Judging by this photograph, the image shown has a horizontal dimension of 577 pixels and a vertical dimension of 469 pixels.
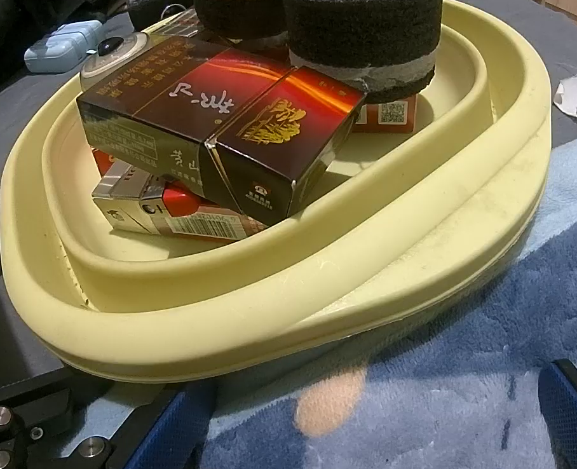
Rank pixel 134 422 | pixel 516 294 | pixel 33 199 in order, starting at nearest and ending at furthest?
pixel 134 422
pixel 516 294
pixel 33 199

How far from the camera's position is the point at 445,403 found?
103mm

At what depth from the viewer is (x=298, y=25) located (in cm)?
15.1

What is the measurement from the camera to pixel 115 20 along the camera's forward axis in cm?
41.3

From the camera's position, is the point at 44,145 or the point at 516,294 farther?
the point at 44,145

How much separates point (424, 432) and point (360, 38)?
14.1cm

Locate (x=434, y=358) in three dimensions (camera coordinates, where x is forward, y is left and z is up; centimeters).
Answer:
(11.4, -4.5, -3.9)

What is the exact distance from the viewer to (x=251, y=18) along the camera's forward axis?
191 mm

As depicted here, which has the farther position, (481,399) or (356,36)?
(356,36)

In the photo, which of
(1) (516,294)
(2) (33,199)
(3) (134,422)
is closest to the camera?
(3) (134,422)

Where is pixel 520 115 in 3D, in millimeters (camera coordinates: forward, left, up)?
(134, -89, 49)

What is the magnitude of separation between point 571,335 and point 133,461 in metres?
0.14

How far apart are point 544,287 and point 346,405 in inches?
3.15

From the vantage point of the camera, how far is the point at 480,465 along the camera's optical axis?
0.09 meters

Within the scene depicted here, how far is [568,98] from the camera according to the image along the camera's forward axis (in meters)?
0.19

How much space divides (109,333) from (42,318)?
33 millimetres

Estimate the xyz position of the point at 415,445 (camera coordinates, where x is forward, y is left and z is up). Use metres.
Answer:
(0.098, -0.034, -0.060)

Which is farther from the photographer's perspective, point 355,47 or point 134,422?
point 355,47

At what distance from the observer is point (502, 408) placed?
9.9cm

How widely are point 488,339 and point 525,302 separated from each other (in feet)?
0.07

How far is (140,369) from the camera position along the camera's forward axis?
0.318ft

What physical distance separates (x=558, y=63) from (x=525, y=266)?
0.18 metres

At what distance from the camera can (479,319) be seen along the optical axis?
11.7 centimetres
